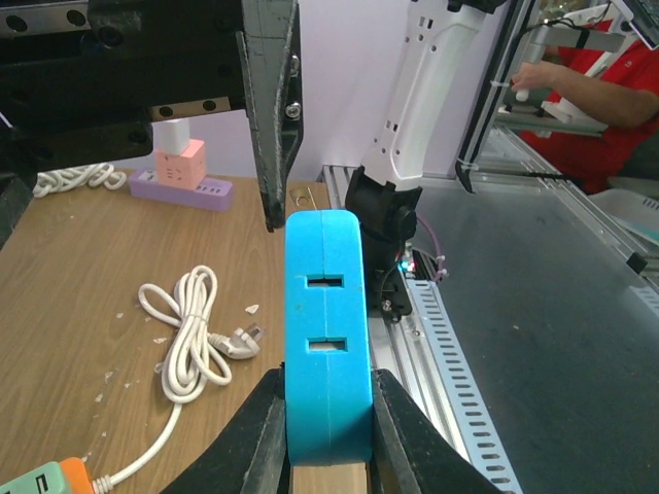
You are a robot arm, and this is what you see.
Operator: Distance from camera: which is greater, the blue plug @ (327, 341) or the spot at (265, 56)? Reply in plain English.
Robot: Of the blue plug @ (327, 341) and the spot at (265, 56), the one farther from the camera is the spot at (265, 56).
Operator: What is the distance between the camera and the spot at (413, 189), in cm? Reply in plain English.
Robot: The spot at (413, 189) has a depth from the camera of 48.2cm.
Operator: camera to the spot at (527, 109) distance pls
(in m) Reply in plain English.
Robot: The spot at (527, 109) appears at a camera distance of 1.365m.
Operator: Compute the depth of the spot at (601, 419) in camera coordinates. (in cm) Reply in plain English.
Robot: From the viewpoint of this photo, the spot at (601, 419) is 43.6cm away.
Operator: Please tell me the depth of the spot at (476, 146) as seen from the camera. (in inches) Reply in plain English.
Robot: The spot at (476, 146) has a depth from the camera of 32.2in.
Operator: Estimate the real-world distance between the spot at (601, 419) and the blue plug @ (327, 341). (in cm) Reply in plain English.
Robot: The distance separating the spot at (601, 419) and the blue plug @ (327, 341) is roughly 49.4cm.
